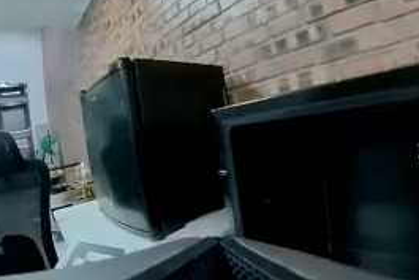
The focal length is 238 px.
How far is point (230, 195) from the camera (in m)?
0.39
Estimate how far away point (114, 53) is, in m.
1.62
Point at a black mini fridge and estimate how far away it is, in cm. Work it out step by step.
Pixel: (149, 138)
Edges: (154, 60), (154, 236)
Apparent span = 236 − 60 = 176 px
Real span ≈ 45.2 cm
Depth = focal length × real span ÷ apparent span = 238 × 45.2 ÷ 176 = 61.1 cm
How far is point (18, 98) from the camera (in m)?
5.36
